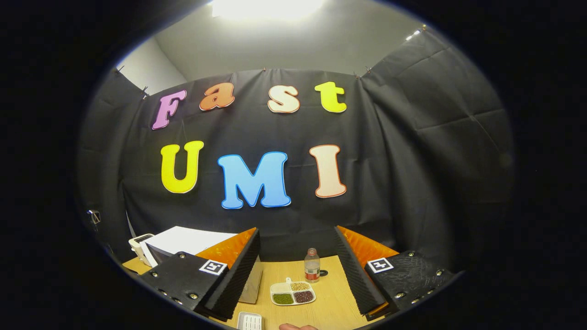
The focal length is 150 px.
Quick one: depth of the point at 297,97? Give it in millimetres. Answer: 803 millimetres.
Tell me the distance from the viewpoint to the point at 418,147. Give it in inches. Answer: 20.8 inches.
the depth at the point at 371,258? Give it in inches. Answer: 3.0 inches.
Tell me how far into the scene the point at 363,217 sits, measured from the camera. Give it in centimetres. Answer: 70.5 centimetres.
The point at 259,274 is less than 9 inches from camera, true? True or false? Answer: False.
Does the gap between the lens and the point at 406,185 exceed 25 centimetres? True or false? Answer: True.
